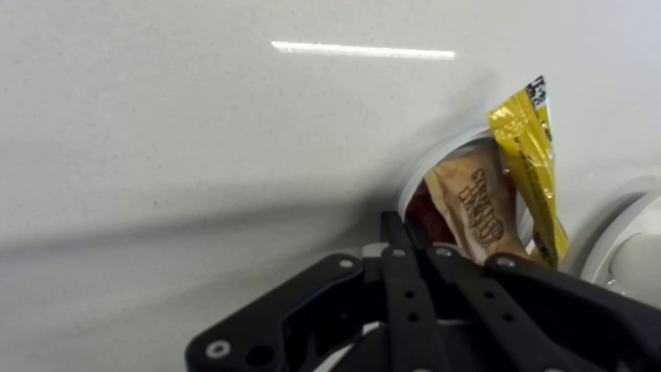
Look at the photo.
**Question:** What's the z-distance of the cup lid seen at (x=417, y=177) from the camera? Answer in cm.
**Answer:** 16.1 centimetres

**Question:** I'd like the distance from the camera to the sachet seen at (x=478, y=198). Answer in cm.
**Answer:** 16.6 centimetres

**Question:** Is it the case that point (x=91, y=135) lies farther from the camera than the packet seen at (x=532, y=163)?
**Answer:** no

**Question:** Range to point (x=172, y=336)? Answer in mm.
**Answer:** 156 millimetres

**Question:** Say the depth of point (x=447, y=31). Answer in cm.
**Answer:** 15.2 centimetres

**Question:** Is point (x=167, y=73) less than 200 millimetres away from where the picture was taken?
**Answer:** yes

